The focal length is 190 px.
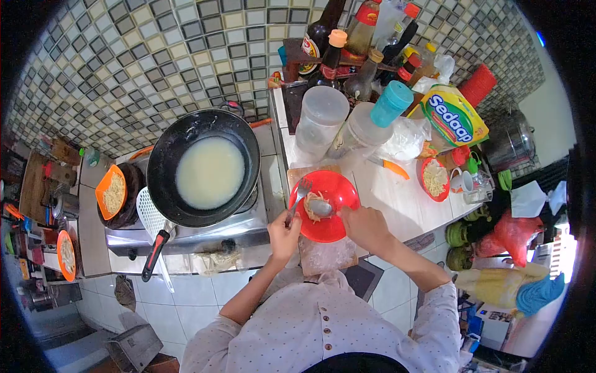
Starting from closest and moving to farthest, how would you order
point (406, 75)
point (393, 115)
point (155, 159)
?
point (393, 115), point (406, 75), point (155, 159)

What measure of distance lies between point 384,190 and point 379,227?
0.244 metres

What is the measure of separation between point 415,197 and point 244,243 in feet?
1.916

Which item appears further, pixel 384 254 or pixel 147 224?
pixel 147 224

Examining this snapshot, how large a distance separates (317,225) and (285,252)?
3.70 inches

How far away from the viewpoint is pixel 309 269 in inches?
15.74

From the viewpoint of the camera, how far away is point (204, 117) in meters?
0.521

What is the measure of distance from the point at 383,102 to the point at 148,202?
2.241 ft

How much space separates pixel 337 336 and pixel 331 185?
31.1 centimetres

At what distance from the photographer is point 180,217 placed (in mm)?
449

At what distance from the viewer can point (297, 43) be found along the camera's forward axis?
35.6cm

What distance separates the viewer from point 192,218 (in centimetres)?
46.1

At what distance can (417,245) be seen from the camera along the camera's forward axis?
4.560 ft

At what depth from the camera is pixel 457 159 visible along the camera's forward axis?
44.5 centimetres

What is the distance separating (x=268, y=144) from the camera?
0.716 m

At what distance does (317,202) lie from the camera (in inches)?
15.83

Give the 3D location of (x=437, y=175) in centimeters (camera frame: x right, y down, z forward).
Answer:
(50.2, -5.8, 50.7)

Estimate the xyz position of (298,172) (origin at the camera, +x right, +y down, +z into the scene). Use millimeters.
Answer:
(19, -46, 445)

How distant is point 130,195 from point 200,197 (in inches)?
11.81

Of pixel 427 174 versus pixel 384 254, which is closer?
pixel 384 254

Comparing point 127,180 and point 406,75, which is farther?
point 127,180

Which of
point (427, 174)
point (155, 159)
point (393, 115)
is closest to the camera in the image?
point (393, 115)

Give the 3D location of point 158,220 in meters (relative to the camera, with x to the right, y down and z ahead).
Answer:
(-0.417, 0.091, 0.497)
